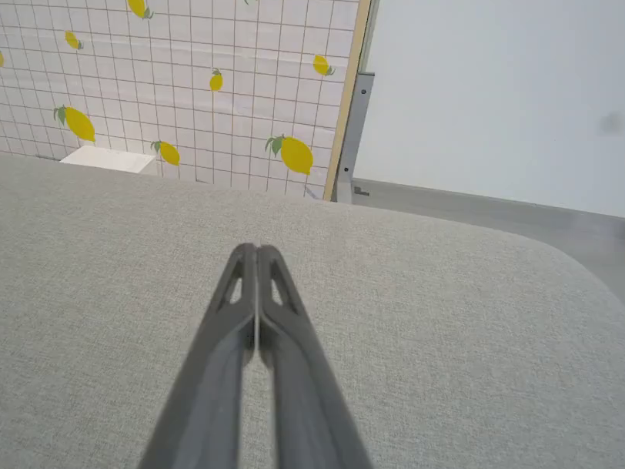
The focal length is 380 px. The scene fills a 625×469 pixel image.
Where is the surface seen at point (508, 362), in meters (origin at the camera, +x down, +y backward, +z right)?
(0.089, -0.296, 0.135)

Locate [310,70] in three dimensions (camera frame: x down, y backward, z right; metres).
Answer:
(-0.321, -0.741, -0.004)

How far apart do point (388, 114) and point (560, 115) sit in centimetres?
36.8

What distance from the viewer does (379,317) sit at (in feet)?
0.984

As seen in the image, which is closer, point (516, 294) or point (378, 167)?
point (516, 294)

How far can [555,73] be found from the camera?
88.3 cm

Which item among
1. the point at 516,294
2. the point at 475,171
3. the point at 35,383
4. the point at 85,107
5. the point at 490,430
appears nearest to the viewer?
the point at 35,383

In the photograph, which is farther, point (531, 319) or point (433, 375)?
point (531, 319)

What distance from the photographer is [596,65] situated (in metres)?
0.869

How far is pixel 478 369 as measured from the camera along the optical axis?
0.284 meters

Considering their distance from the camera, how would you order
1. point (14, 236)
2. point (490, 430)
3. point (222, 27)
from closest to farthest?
point (490, 430)
point (14, 236)
point (222, 27)

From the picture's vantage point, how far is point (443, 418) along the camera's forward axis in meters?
0.248

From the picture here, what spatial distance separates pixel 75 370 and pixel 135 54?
0.745 metres

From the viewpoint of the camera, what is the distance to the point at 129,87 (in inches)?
30.89

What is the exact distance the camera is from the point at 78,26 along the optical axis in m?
0.712

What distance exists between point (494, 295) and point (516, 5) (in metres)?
0.732

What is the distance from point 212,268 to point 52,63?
807 millimetres

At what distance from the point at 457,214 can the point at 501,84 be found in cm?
34.0

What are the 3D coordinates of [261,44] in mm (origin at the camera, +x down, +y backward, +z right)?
(-371, -719, -99)

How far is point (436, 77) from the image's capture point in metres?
0.900

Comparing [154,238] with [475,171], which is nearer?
[154,238]

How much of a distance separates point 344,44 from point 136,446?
0.716 meters

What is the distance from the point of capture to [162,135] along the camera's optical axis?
846 millimetres
